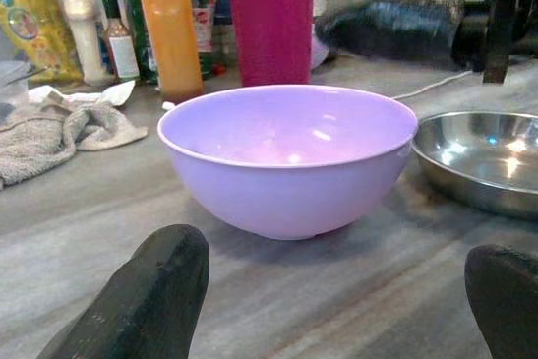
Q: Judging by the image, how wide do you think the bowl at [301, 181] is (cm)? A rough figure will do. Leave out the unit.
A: 11
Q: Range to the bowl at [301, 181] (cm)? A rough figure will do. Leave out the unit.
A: 17
